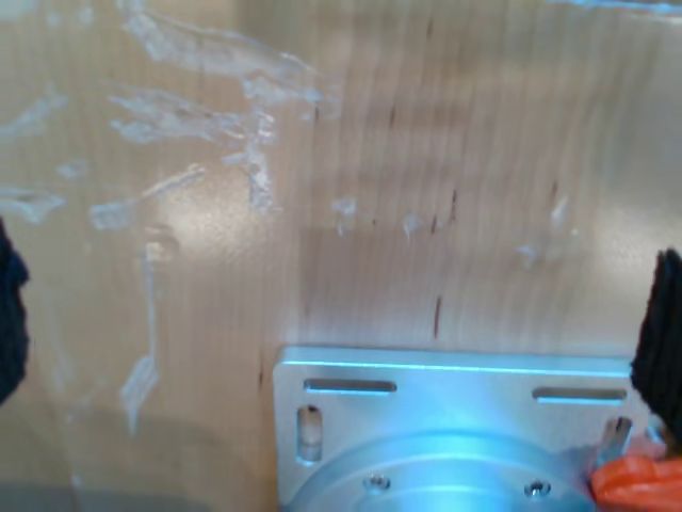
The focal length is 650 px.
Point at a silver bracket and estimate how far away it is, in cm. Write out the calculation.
Position in the image: (448, 405)
Opposite edges: (275, 428), (659, 428)
Size in pixels = 659 - 275 = 384 px
Physical size ≈ 13.0 cm
Depth = focal length * physical size / size in pixels = 650 * 13.0 / 384 = 22.0 cm
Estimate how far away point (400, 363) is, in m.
0.207
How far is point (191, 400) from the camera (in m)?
0.225
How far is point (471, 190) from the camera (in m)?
0.180
